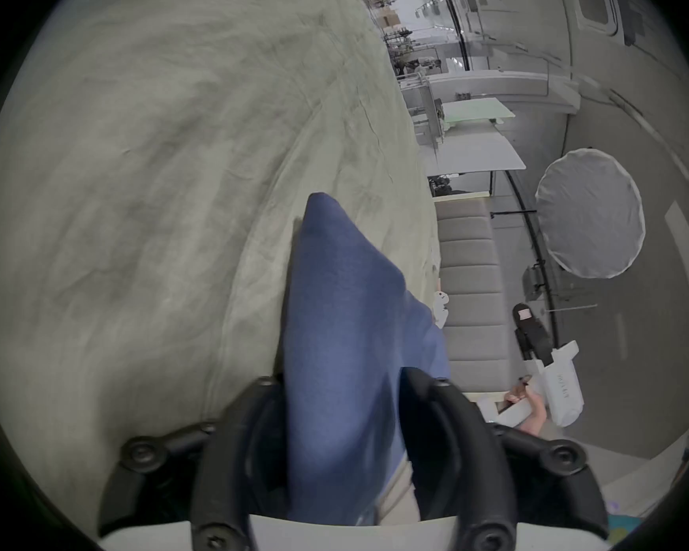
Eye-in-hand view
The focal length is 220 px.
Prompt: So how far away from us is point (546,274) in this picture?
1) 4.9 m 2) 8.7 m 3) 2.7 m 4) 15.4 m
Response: 1) 4.9 m

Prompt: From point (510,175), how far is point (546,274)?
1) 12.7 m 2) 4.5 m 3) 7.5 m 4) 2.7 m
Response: 2) 4.5 m

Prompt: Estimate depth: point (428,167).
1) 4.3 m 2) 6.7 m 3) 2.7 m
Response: 3) 2.7 m

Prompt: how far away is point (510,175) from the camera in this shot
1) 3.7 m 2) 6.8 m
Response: 2) 6.8 m

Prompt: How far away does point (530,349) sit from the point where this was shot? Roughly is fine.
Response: 0.3 m

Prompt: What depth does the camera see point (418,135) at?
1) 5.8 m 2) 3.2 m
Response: 2) 3.2 m

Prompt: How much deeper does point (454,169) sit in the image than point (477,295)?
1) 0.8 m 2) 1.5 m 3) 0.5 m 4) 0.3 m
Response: 2) 1.5 m

